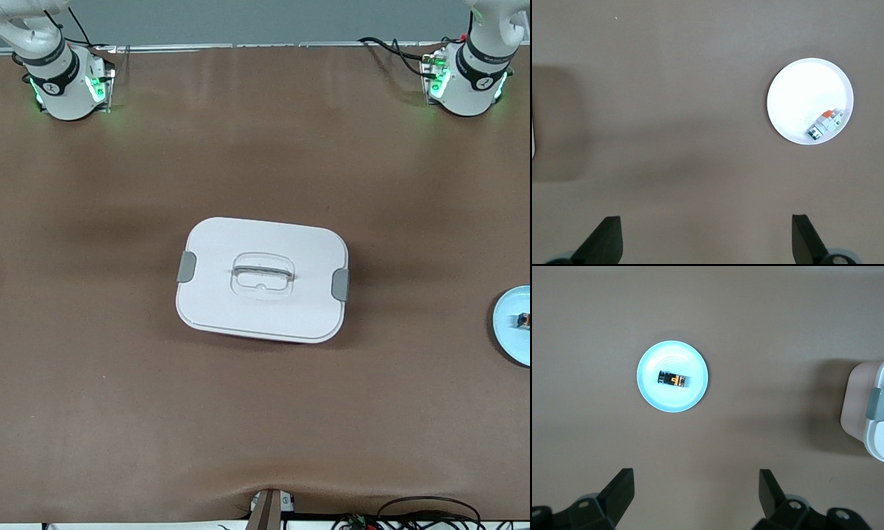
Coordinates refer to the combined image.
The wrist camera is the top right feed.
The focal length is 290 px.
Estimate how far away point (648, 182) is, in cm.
65.1
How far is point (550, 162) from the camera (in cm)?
64.2
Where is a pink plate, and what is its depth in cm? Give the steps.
Pixel: (798, 96)
Opposite edges: (768, 115), (852, 87)
Size in pixels = √((852 − 768)² + (115 − 87)²) = 89 px
Real size ≈ 18.8 cm
Depth = focal length × real size / size in pixels = 290 × 18.8 / 89 = 61.3 cm
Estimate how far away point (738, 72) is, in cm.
62.0
